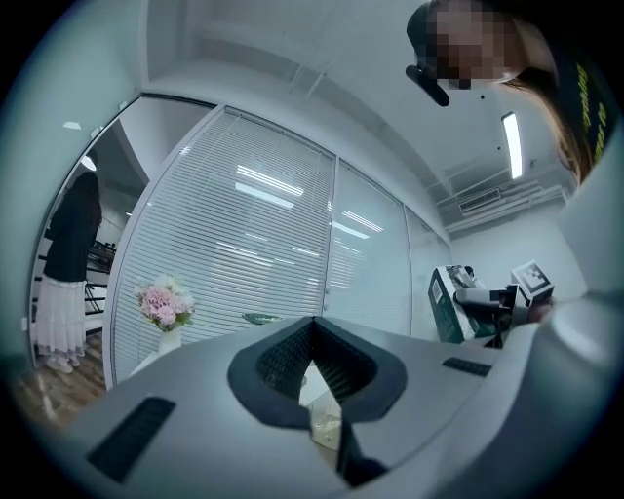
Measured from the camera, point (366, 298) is 40 inches away.
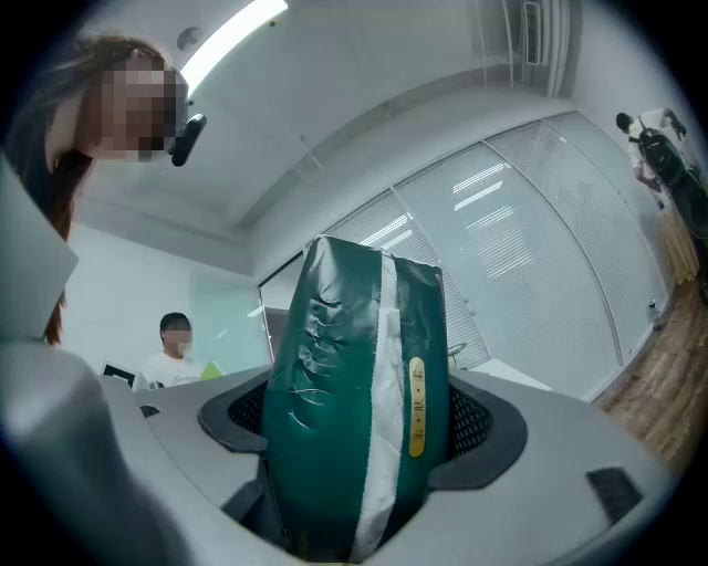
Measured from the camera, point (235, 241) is 84 inches away.
